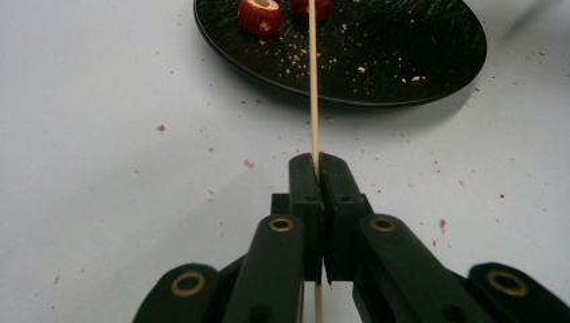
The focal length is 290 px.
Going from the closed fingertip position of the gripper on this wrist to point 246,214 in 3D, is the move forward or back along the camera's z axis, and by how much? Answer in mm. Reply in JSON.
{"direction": "forward", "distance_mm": 24}

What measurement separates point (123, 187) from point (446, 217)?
160mm

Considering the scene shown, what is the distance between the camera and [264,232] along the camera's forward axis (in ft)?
0.225

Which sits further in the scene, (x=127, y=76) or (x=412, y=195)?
(x=127, y=76)

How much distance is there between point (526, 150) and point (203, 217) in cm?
19.2

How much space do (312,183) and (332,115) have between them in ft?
0.334

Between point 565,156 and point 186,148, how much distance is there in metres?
0.223

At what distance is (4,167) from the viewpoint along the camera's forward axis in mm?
142

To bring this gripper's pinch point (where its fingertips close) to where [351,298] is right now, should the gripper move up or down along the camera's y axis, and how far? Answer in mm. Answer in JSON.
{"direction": "down", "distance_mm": 48}

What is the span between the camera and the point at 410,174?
0.159 metres

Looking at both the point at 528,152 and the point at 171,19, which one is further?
the point at 171,19

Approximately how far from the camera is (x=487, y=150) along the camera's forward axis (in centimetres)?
17.4

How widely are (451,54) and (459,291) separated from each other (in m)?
0.197

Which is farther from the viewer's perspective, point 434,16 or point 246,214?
point 434,16

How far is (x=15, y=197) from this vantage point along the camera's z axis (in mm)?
134

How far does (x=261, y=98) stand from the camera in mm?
183

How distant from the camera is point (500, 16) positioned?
0.270 m

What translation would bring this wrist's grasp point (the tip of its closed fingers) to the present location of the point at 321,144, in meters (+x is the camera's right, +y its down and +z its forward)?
(0.011, -0.017, 0.052)

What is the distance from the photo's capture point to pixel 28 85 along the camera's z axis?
174 millimetres

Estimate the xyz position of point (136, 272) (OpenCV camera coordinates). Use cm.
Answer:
(-6.1, 4.6, 12.0)

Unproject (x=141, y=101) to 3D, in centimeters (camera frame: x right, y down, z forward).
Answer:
(-8.6, -3.6, 17.3)

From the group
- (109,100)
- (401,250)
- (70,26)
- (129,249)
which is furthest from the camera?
(70,26)

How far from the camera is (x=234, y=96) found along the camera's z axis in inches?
7.17

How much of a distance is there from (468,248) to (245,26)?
0.182 meters

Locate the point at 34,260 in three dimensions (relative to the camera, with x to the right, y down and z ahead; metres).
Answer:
(-0.103, 0.040, 0.119)

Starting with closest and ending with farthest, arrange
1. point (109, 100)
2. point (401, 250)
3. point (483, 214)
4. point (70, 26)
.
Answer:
1. point (401, 250)
2. point (483, 214)
3. point (109, 100)
4. point (70, 26)

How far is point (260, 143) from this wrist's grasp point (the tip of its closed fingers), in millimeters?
57
